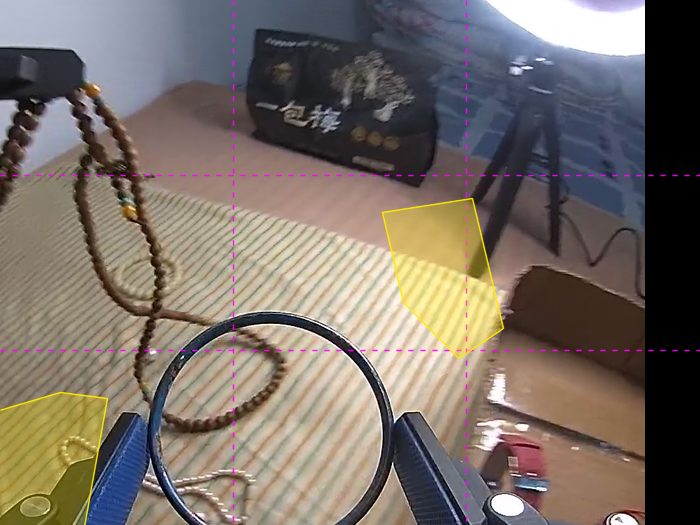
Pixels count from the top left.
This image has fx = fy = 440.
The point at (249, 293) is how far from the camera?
roughly 33.7 cm
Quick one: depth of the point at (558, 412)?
roughly 25.9 cm
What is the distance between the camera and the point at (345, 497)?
roughly 21.8 cm
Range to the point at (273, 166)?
roughly 50.3 cm
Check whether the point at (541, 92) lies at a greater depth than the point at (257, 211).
no
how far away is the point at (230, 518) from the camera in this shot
roughly 20.3 cm
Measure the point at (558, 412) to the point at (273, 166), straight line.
roughly 39.4 cm
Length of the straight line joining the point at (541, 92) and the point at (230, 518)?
roughly 39.0 cm
